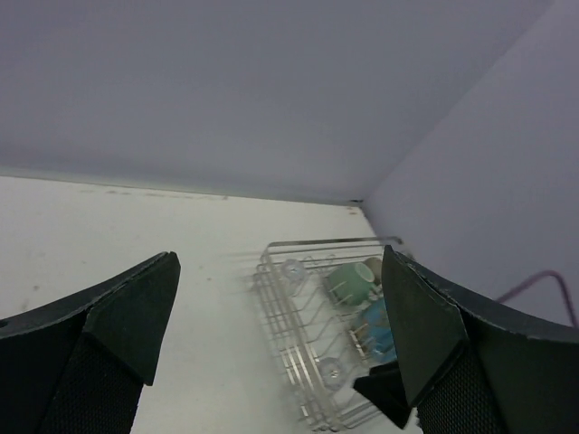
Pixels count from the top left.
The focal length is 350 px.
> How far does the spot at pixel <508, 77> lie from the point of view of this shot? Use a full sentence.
The photo places the spot at pixel <508, 77> at a depth of 81.1 centimetres.
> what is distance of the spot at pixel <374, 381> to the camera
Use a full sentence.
From where the picture was taken, the spot at pixel <374, 381> is about 44.0 centimetres away.
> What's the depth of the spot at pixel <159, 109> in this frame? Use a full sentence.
From where the picture was taken, the spot at pixel <159, 109> is about 59.6 centimetres away.
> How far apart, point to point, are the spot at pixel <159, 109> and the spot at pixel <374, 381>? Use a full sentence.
The actual distance between the spot at pixel <159, 109> and the spot at pixel <374, 381> is close to 53.4 centimetres.
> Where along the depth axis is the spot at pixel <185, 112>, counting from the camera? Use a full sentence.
The distance between the lens and the spot at pixel <185, 112> is 62.0 centimetres.
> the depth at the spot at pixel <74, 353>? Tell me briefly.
The spot at pixel <74, 353> sits 8.5 centimetres from the camera.
